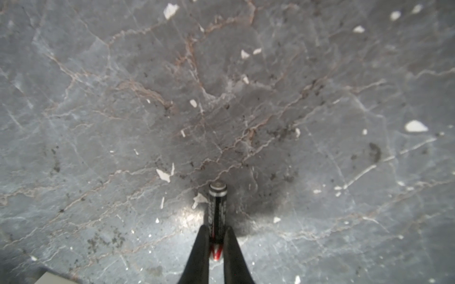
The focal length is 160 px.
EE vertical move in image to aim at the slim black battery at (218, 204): up
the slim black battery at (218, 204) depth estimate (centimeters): 8.8
